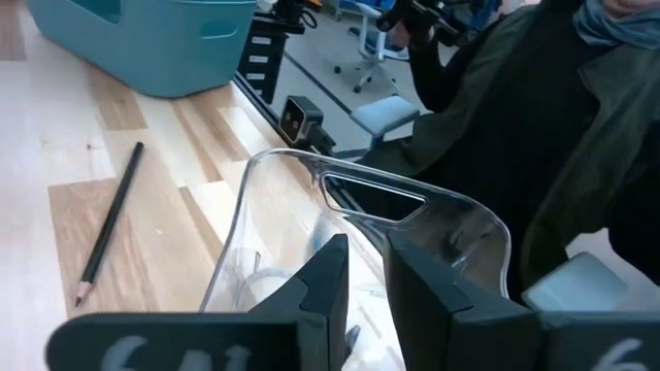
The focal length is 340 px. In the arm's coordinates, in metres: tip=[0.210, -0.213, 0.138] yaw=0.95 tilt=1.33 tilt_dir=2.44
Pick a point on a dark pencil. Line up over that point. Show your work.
Dark pencil: pixel (108, 227)
Going straight down, the gripper lands: below the picture
Gap right in the picture ≈ -0.143 m
Gap up in the picture ≈ 0.109 m
Picture right, in the arm's axes = (cos(yaw), sin(yaw)) = (cos(0.95), sin(0.95)) = (0.582, 0.813)
Picture up, in the arm's axes = (-sin(yaw), cos(yaw)) = (-0.813, 0.582)
Move = gap right × picture right + gap up × picture up = -0.143 × (0.582, 0.813) + 0.109 × (-0.813, 0.582) = (-0.172, -0.053) m
Target = tip + move = (0.210, -0.213) + (-0.172, -0.053) = (0.038, -0.266) m
Distance to move = √((-0.172)² + (-0.053)²) = 0.180 m
Lined up before the move (within 0.02 m)? 0.180 ≥ 0.02, so no
